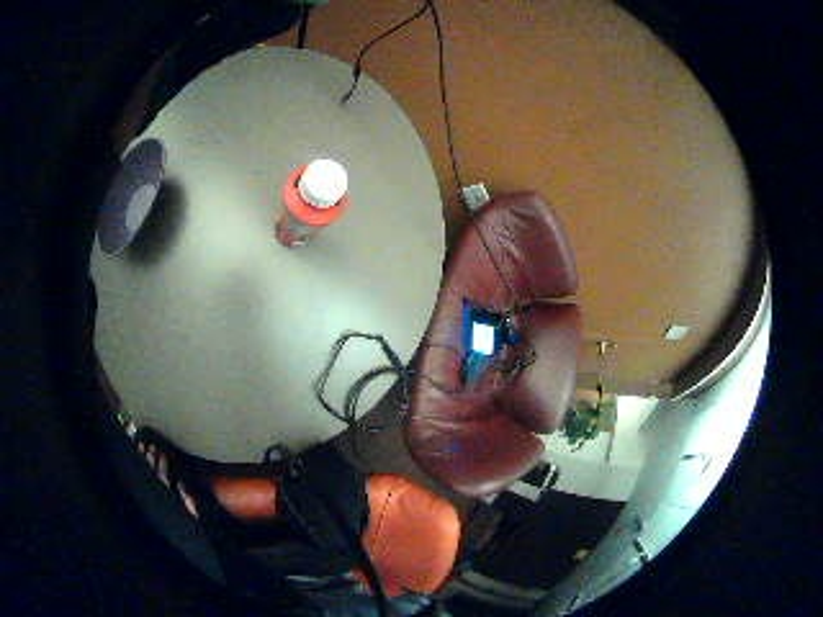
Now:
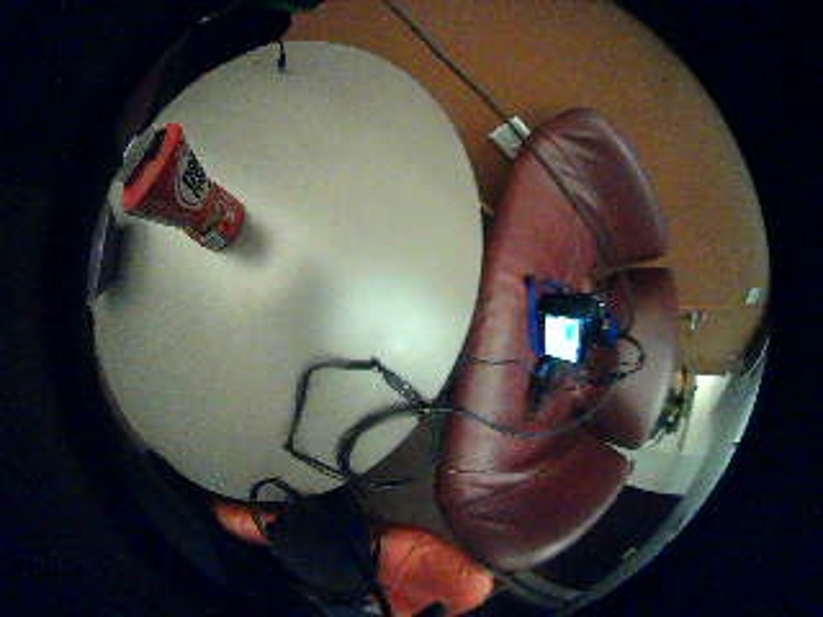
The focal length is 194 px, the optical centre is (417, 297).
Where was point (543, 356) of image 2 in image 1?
[471, 348]
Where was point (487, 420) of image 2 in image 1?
[437, 384]
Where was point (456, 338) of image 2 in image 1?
[421, 328]
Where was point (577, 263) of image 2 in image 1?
[498, 294]
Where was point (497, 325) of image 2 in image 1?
[444, 326]
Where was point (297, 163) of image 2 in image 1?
[351, 203]
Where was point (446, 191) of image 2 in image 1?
[427, 241]
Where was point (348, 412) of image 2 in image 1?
[359, 369]
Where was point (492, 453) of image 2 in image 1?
[441, 407]
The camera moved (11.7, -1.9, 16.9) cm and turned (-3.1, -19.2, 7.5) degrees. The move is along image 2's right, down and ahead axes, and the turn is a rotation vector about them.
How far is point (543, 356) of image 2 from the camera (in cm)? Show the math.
In image 1: (471, 348)
Lens distortion: too large to triangulate
Depth ≈ 34.6 cm
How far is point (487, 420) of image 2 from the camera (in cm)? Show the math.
In image 1: (437, 384)
Lens distortion: too large to triangulate
Depth ≈ 26.3 cm
